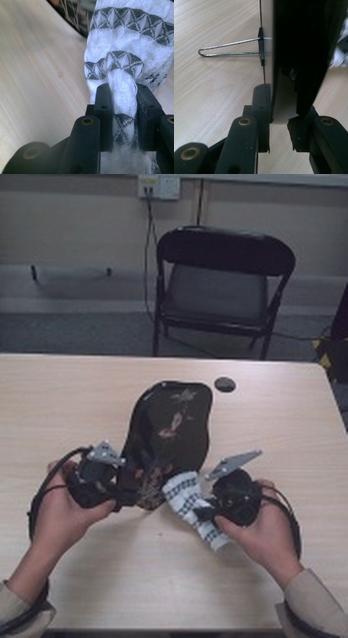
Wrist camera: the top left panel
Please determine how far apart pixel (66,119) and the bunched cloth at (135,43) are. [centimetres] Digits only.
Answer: 9.2
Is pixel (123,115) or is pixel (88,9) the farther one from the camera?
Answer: pixel (88,9)
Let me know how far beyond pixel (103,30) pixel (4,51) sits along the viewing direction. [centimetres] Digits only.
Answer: 9.0
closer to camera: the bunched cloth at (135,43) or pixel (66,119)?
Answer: bunched cloth at (135,43)
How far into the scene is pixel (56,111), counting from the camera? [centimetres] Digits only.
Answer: 15.4
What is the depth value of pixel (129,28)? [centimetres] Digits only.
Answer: 9.5
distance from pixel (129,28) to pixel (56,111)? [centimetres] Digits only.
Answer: 10.0
